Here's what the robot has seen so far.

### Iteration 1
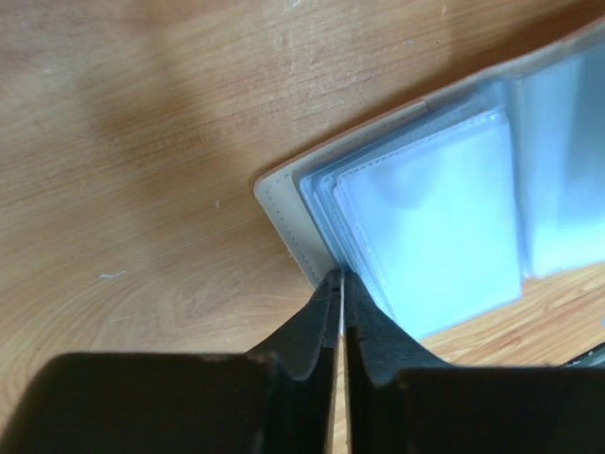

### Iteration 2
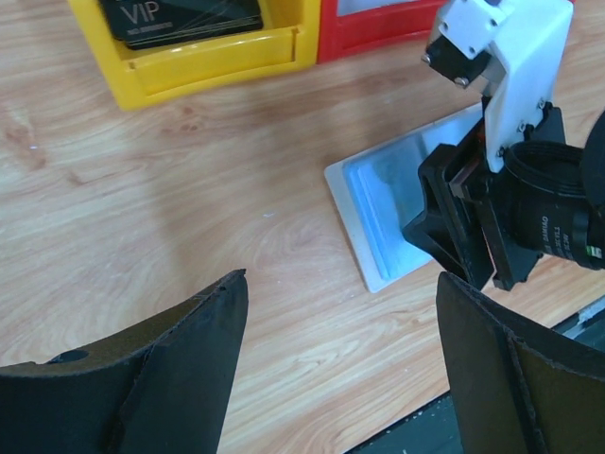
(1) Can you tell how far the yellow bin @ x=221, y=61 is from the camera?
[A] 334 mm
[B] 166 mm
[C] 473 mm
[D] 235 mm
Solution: [D] 235 mm
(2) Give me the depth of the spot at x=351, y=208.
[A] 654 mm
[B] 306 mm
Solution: [B] 306 mm
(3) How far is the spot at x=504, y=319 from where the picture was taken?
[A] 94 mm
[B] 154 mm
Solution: [A] 94 mm
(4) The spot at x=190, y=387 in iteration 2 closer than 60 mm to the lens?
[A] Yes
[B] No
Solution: [B] No
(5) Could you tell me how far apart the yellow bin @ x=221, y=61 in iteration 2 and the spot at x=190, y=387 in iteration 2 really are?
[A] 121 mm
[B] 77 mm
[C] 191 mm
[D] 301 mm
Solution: [C] 191 mm
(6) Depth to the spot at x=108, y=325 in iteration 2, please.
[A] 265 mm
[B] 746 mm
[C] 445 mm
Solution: [A] 265 mm
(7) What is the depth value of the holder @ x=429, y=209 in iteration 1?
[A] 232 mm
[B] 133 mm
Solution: [B] 133 mm
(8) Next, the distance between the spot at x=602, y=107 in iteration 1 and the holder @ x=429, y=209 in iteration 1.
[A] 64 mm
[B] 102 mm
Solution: [A] 64 mm
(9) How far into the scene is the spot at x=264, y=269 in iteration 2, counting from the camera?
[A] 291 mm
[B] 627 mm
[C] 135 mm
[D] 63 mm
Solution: [A] 291 mm
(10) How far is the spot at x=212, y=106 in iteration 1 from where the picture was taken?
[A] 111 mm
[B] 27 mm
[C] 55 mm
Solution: [A] 111 mm
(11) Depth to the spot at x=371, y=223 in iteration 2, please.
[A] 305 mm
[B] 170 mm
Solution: [A] 305 mm
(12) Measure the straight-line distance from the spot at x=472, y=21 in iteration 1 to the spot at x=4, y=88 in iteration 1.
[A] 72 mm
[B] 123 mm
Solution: [B] 123 mm
